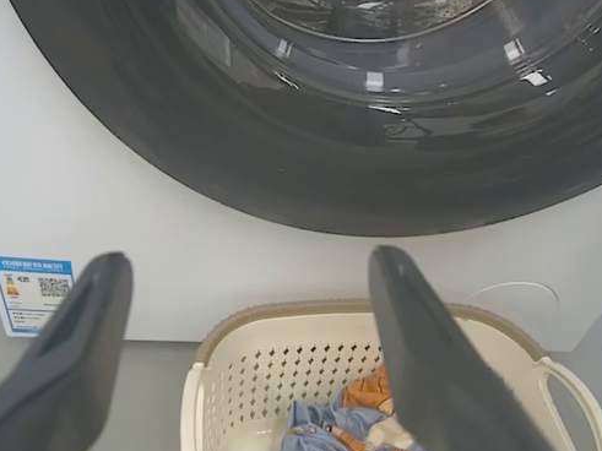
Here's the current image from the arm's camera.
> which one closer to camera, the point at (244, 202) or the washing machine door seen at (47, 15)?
Pretty sure it's the washing machine door seen at (47, 15).
